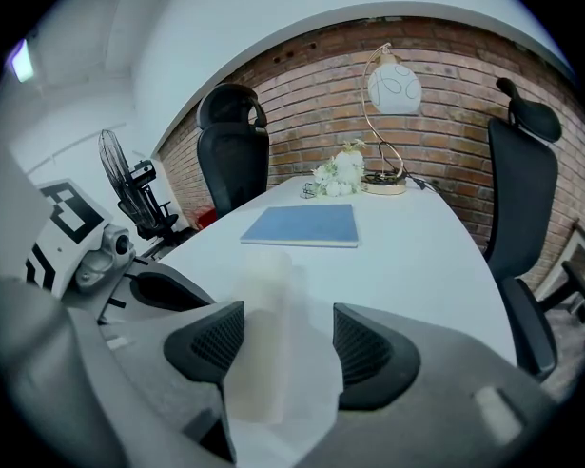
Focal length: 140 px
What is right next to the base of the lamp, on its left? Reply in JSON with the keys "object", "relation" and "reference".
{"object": "white flowers", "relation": "next to", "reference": "lamp base"}

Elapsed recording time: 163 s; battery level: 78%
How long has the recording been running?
163 s

Can you tell me which is farther away, the point at (342, 243) or the point at (340, 156)?
The point at (340, 156)

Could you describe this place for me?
This is an indoor room with a white table in front of a curved brick wall, and dark office chairs around it. On the table are a flat blue item like a book or folder, some white flowers and a lamp with a pale patterned shade. Grey gripper parts with black ridged pads fill the bottom of the view.

Report the point-to-point distance between the point at (344, 300) and the spot located at (264, 325).
90 mm

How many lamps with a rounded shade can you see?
One

